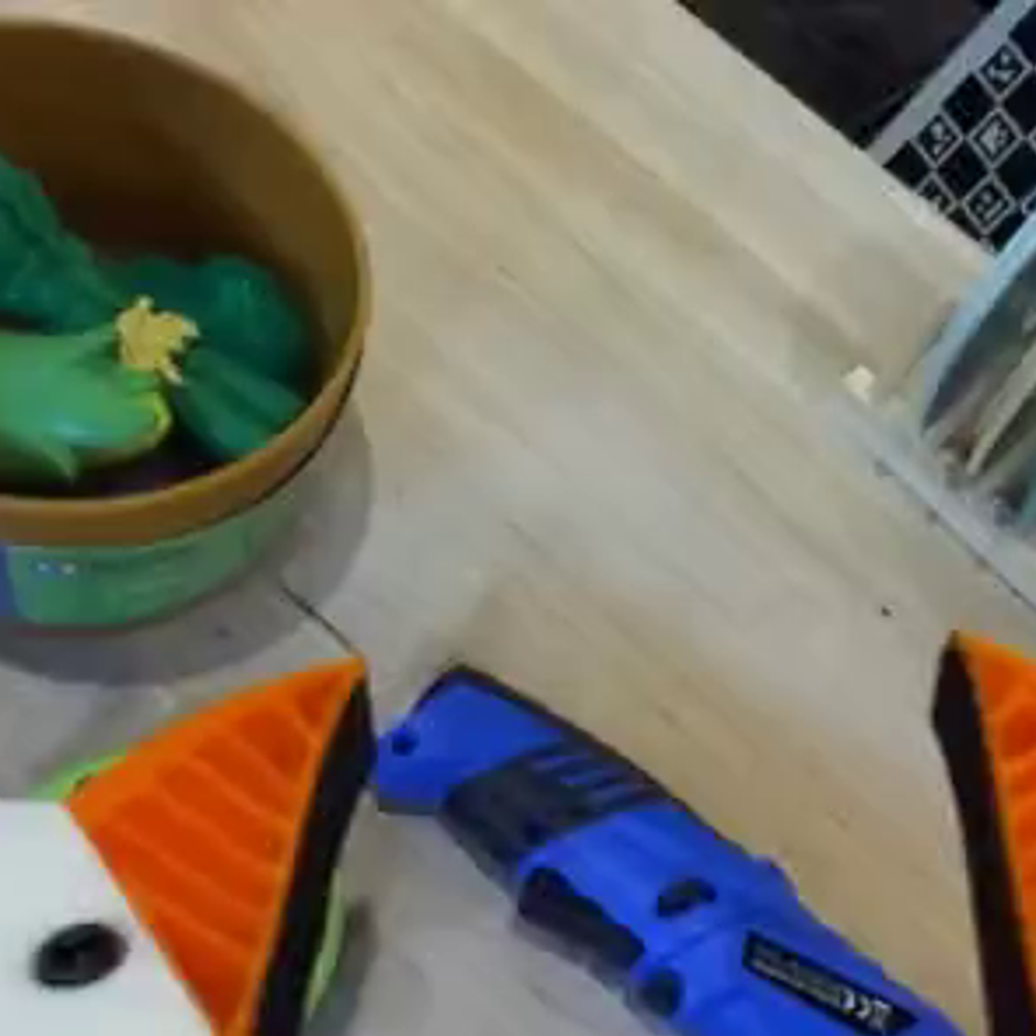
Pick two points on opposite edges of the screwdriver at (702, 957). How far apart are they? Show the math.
Actual size ≈ 5.2 cm
Edges: (657, 1020), (773, 862)
Size in pixels = sqrt((773 - 657)^2 + (1020 - 862)^2) = 196 px
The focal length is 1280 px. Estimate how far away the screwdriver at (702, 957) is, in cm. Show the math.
Depth = focal length * actual size / size in pixels = 1280 * 5.2 / 196 = 34.0 cm
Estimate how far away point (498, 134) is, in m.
0.48
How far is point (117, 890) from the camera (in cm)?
12.8
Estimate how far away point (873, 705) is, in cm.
42.5
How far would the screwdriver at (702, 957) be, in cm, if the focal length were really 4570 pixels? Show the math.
Depth = focal length * actual size / size in pixels = 4570 * 5.2 / 196 = 121.2 cm
